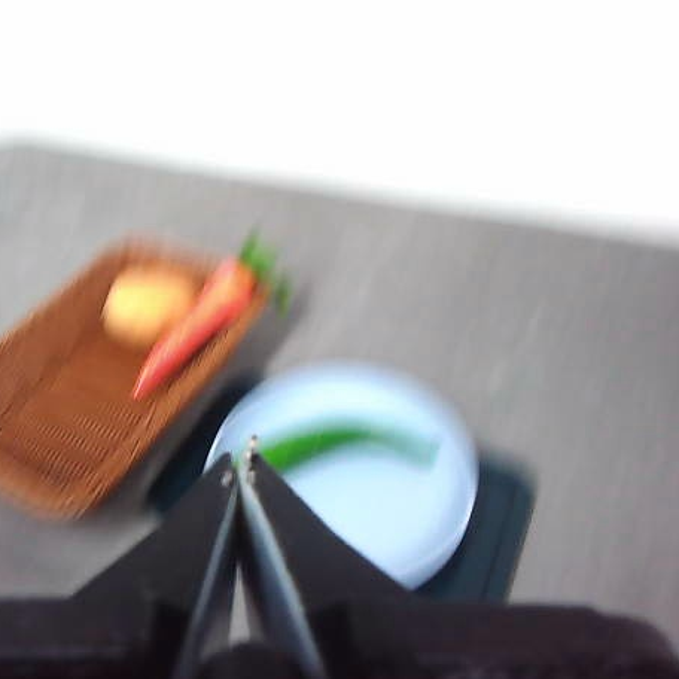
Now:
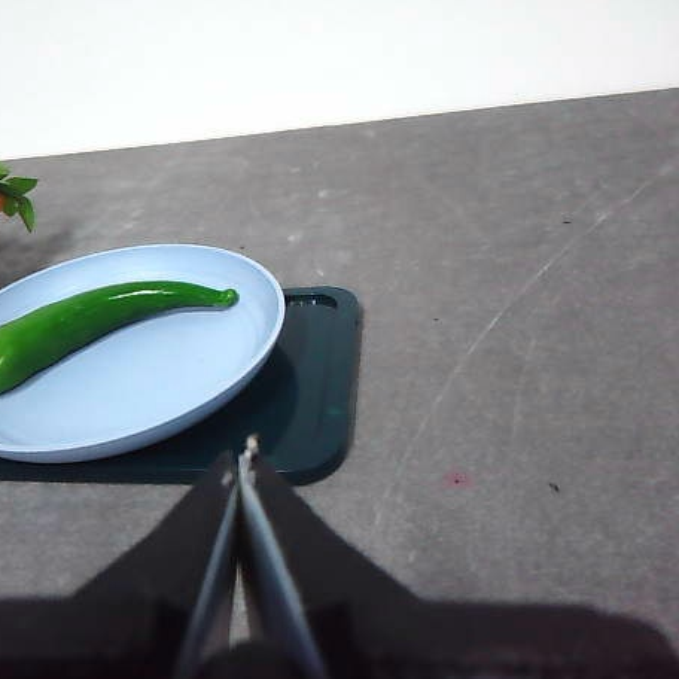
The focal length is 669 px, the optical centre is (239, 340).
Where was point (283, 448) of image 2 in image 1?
hidden
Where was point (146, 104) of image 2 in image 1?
[391, 163]
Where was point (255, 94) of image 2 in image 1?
[495, 177]
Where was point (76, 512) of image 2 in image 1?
hidden
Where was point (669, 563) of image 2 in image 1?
out of view
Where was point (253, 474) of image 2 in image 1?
on the gripper
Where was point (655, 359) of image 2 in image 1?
out of view
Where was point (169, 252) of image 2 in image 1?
[391, 386]
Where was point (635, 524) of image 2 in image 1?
out of view
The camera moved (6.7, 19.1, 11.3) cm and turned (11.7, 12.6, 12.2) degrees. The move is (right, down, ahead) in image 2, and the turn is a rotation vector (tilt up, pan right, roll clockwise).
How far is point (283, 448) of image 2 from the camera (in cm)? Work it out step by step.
In image 1: hidden, so can't triangulate
Depth by eye ≈ 30.4 cm
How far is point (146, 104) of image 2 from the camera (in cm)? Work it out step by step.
In image 1: (391, 163)
Lens distortion: small
Without the rotation = (391, 163) rotated by (-11.7, -12.6, -12.2) degrees = (215, 294)
Parallax in y = 294 - 104 = 190 px
Pixels from centre = 294 - 340 = -46 px
Depth = (focal length · move down - pixels from centre · move ahead) / parallax = (669 · 19.1 - (-46) · 11.3) / 190 = (12777.9 - (-519.8)) / 190 = 13297.7 / 190 = 70.0 cm
